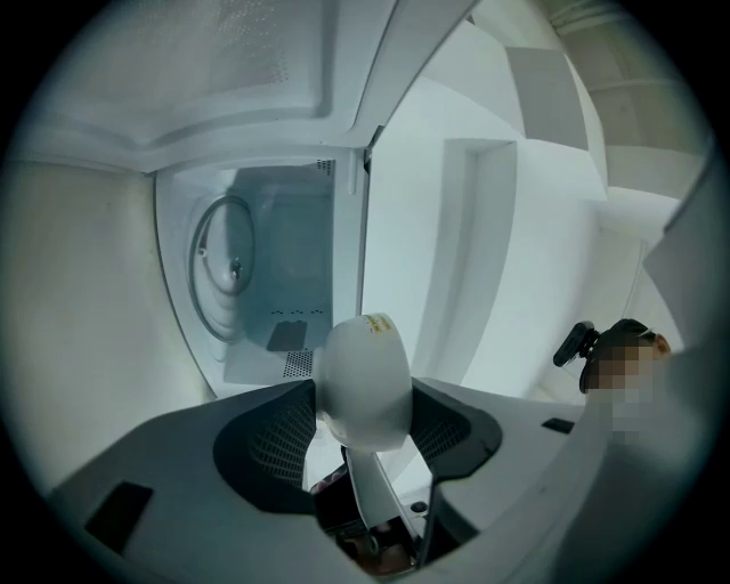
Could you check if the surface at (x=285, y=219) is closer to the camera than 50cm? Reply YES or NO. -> YES
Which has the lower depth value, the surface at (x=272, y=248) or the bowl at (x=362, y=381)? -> the bowl at (x=362, y=381)
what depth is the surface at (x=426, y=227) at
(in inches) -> roughly 19.1in
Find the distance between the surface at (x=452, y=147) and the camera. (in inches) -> roughly 15.9in
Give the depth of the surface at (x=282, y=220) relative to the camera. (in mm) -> roughly 359mm
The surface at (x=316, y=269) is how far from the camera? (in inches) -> roughly 16.6in
